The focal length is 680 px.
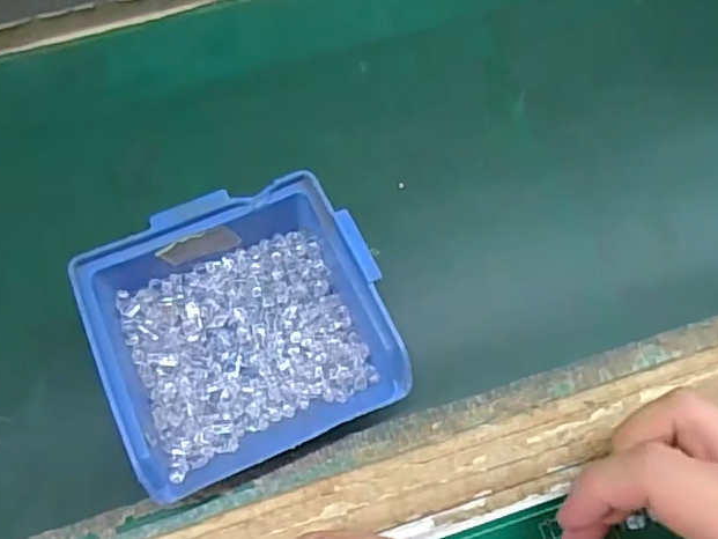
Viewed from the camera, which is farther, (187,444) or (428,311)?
(428,311)

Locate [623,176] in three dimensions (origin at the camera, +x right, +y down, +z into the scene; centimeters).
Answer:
(12.5, -4.4, 32.7)

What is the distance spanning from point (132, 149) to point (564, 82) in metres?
0.216

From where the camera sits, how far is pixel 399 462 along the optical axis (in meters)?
0.274

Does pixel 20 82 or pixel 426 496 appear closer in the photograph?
pixel 426 496

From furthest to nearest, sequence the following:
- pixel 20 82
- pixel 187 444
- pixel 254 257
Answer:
pixel 20 82
pixel 254 257
pixel 187 444

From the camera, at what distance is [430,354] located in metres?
0.292

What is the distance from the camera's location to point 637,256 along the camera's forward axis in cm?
31.2

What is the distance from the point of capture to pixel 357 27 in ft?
1.155

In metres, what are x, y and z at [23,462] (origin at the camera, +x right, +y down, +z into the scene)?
(-0.135, 0.078, 0.269)

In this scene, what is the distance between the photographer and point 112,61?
13.22 inches

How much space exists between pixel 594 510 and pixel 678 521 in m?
0.025

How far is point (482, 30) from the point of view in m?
0.356

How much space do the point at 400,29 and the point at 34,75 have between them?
0.607ft

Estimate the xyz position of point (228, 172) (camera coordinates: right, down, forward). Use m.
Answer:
(-0.062, -0.046, 0.319)

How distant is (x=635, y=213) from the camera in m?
0.320

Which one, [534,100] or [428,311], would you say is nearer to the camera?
[428,311]

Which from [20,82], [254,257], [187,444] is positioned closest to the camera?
[187,444]

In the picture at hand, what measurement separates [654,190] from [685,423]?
0.409ft

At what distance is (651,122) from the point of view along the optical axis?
1.110ft

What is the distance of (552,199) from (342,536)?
18.0 cm

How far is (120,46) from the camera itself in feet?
1.115

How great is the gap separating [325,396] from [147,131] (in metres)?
0.158
